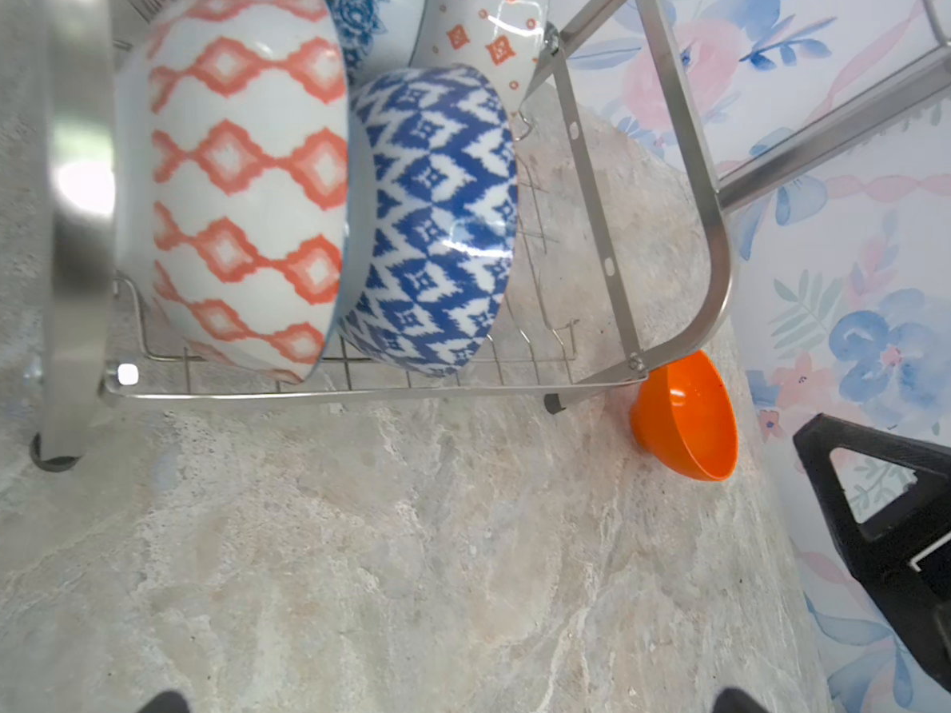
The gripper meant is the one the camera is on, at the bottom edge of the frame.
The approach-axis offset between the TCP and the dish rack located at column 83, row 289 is 47mm.
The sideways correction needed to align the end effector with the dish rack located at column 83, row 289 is 76mm to the left.
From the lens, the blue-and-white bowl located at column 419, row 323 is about 191mm away.
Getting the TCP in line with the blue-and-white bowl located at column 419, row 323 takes 12mm to the left and 27mm up.
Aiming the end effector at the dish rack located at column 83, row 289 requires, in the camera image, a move up.
